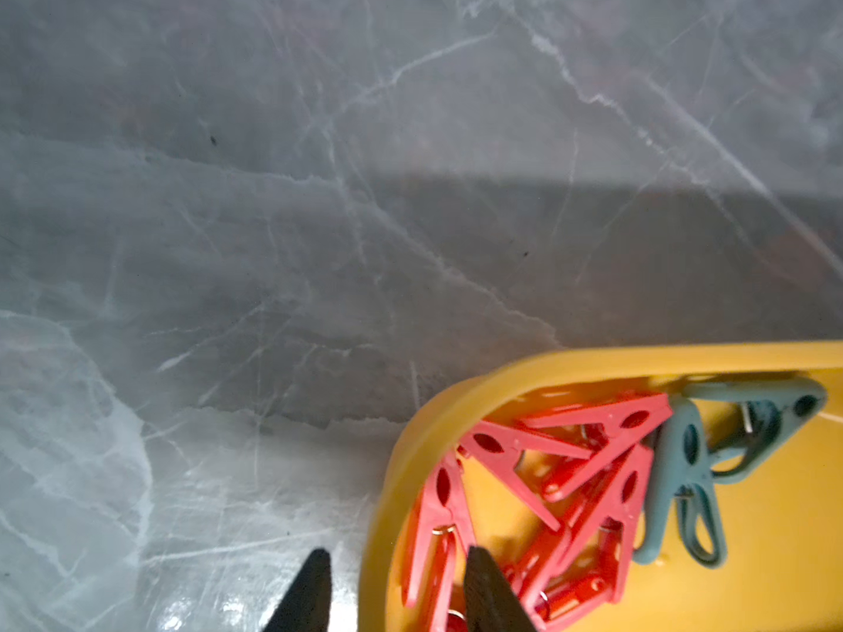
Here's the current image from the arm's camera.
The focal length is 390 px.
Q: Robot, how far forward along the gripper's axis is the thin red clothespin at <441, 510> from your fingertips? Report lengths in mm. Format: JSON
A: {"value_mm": 31}
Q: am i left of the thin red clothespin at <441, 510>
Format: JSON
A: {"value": true}
